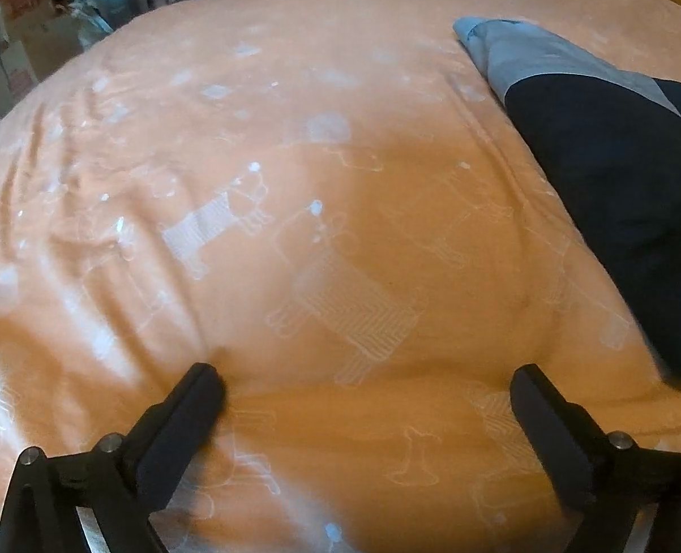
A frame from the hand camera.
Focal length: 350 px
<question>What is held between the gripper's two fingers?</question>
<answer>Nothing, the fingers are open</answer>
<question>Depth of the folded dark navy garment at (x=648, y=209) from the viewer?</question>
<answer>roughly 10.8 cm</answer>
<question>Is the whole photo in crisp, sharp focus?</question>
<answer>No, it's somewhat soft and hazy</answer>
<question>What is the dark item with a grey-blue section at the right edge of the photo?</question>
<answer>It is a piece of dark fabric with a grey-blue section, possibly a folded garment.</answer>
